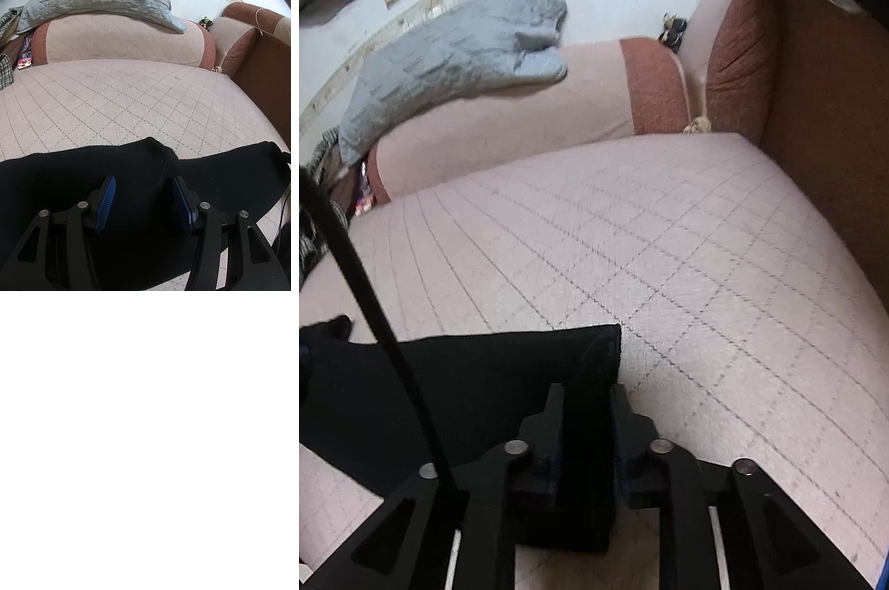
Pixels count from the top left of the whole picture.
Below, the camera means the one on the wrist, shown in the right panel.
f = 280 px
Give the 3D distance separating the pants at column 471, row 376 and the point at column 494, row 103. [centimetres]

52.1 centimetres.

Is the distance from the camera to the pants at column 471, row 376 smaller than the distance from the camera to the point at column 572, row 227?

Yep.

Which is closest to the camera between the point at column 734, row 176 and the point at column 654, row 428?

The point at column 654, row 428.

Give me the difference in range between the point at column 494, row 103 and the point at column 581, row 557, the first being farther. [centimetres]

33.8 centimetres.

What is the depth value of the point at column 442, row 242 (centimetres)?

31.0 centimetres.

